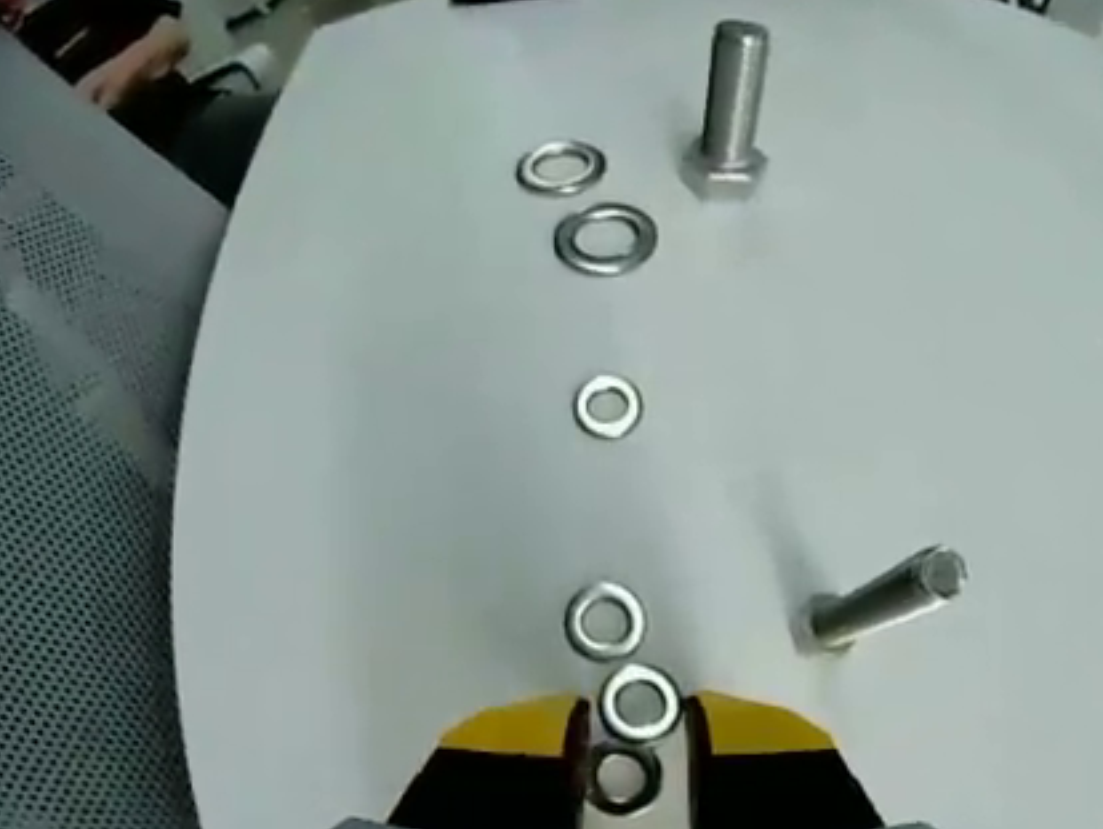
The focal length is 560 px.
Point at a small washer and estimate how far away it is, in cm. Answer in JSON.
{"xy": [603, 595], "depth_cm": 13.6}
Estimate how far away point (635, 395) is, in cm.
16.1
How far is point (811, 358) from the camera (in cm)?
16.5
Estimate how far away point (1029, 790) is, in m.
0.103
